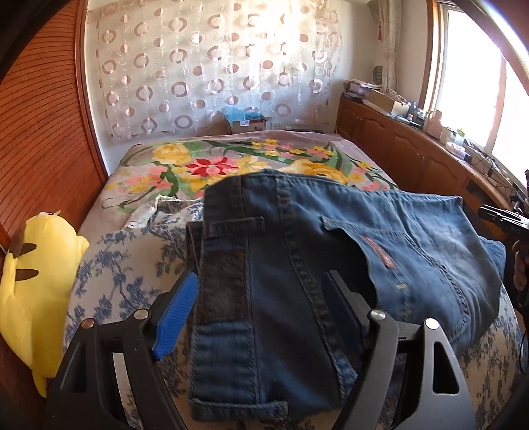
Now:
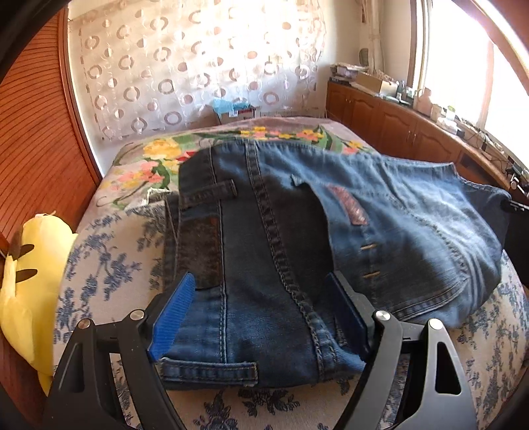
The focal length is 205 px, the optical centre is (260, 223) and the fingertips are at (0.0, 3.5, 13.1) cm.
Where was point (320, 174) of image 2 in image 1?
[345, 213]
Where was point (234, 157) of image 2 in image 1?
[265, 191]
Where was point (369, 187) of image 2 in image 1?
[388, 226]
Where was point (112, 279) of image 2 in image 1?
[129, 304]
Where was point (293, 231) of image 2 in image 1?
[321, 272]
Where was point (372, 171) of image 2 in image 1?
[391, 209]
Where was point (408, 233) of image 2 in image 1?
[425, 276]
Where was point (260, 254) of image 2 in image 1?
[288, 293]
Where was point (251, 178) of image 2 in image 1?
[281, 216]
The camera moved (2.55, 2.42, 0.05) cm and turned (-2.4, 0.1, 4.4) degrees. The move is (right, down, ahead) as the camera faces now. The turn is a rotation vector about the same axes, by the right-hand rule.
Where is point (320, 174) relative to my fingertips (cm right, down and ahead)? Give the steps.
In image 1: (345, 213)
Lens distortion: too large to triangulate
Depth by eye ≈ 19.6 cm
Right of the camera ≈ 6.1 cm
Down from the camera ≈ -4.9 cm
Offset = (right, down, depth) - fingertips = (6.1, -4.9, 19.6) - (0.0, 3.5, 13.1) = (6.1, -8.4, 6.5) cm
If I closed now, would that point be between the fingertips? no
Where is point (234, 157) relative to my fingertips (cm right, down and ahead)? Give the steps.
In image 1: (265, 191)
Lens distortion: small
Corrected for the turn = (265, 191) rotated by (2.4, -0.1, -4.4) degrees = (262, 182)
Disparity in x = 262 - 234 = 28 px
Pixels from centre = 262 - 260 = 2 px
Depth = (focal length · move right - pixels from centre · move ahead) / disparity = (205 · 2.55 - 2 · 0.05) / 28 = (522.75 - 0.1) / 28 = 522.65 / 28 = 18.7 cm
Right of the camera ≈ -2.4 cm
Down from the camera ≈ -6.3 cm
Offset = (right, down, depth) - fingertips = (-2.4, -6.3, 18.7) - (0.0, 3.5, 13.1) = (-2.4, -9.8, 5.6) cm
If I closed now, would that point be between the fingertips? no
